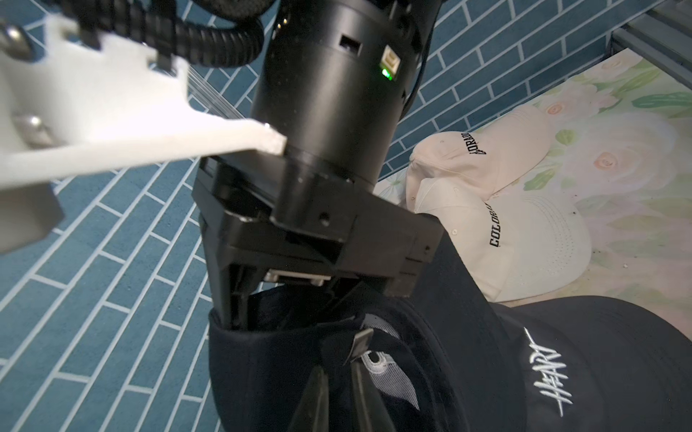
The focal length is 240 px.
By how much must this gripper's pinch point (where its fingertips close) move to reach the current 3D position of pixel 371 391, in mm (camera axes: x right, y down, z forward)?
(11, -3, -18)

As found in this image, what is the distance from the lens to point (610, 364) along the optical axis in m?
0.245

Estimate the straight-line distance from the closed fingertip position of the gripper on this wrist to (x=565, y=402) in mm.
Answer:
292

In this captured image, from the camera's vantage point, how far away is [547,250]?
344mm

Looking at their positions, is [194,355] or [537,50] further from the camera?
[537,50]

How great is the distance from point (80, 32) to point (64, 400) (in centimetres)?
45.9

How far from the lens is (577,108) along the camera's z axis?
0.434m

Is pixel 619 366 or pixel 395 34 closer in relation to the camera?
pixel 395 34

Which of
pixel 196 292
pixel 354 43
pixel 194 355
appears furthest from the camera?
pixel 196 292

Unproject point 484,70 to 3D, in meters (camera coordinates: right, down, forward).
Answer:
(0.321, -0.331, 0.531)

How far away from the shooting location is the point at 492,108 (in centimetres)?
59.0

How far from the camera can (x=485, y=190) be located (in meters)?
0.459

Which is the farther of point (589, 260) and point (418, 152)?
point (418, 152)

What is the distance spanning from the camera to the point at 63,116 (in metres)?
0.061

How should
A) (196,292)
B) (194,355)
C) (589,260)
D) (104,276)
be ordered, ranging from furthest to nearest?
(196,292) → (194,355) → (104,276) → (589,260)

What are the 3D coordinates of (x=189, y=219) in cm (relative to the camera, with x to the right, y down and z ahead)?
(-31.1, -2.4, 50.7)

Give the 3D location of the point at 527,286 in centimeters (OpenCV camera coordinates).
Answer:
(26.5, 7.1, 33.9)

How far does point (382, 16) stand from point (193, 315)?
523 millimetres

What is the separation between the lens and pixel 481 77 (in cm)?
54.1

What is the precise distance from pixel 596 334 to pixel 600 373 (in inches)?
1.59

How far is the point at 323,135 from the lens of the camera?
3.17 inches

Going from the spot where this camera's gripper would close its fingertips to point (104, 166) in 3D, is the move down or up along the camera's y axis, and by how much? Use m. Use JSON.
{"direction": "up", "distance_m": 0.066}

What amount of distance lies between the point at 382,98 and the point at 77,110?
0.087 meters

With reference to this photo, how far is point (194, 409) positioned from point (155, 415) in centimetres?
5.6

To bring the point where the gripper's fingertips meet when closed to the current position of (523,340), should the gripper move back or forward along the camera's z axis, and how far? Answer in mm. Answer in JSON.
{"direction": "forward", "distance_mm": 177}

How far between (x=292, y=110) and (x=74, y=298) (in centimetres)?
47.0

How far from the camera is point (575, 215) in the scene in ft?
1.131
